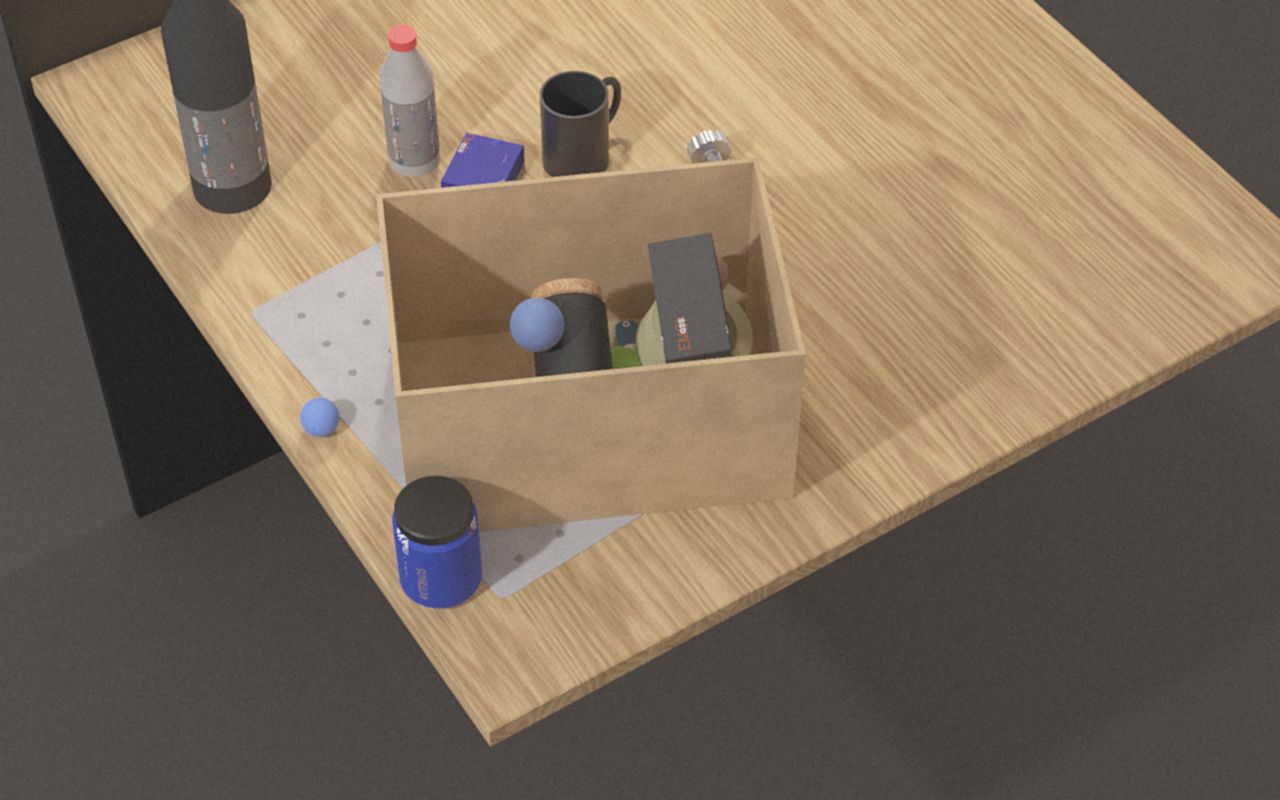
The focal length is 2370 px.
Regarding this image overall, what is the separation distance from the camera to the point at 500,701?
2.21 meters

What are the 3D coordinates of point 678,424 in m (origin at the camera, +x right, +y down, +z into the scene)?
(0.037, 0.023, 2.248)

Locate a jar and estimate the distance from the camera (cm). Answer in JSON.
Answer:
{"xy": [437, 542], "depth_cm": 219.3}

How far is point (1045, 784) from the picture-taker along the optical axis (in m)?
3.13

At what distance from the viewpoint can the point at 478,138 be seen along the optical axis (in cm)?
265.1

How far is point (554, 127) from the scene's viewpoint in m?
2.59

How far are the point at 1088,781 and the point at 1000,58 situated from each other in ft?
3.24

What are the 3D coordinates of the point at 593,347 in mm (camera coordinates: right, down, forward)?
(-45, -51, 2306)

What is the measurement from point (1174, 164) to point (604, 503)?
0.81 m

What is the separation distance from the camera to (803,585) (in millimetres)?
3333

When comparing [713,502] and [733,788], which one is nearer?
[713,502]

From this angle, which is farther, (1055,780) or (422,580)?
(1055,780)

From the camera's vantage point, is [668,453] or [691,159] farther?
[691,159]

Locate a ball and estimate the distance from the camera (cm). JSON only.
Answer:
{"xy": [537, 324], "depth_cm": 226.3}

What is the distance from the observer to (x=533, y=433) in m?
2.23

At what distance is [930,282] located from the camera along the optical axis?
2.55 meters

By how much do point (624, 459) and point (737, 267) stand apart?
29.8cm

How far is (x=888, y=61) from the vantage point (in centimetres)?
277.4

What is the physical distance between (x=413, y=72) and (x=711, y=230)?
0.38 m
